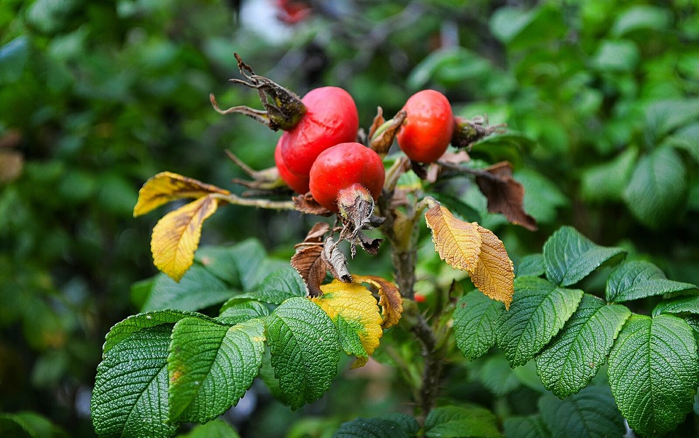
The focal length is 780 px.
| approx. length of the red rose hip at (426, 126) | 2.4 cm |
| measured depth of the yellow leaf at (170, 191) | 26.9 cm |
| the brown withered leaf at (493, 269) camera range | 22.3 cm |
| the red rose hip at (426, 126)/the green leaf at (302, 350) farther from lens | the red rose hip |
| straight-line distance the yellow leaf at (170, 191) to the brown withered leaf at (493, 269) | 11.5 cm |
